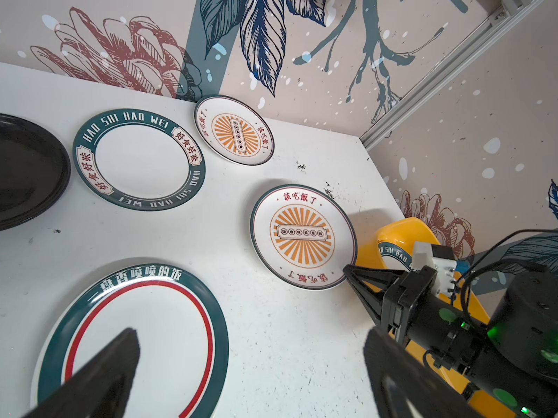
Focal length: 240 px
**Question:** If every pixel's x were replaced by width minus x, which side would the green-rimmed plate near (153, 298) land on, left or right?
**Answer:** right

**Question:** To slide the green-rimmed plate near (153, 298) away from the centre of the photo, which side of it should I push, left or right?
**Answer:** right

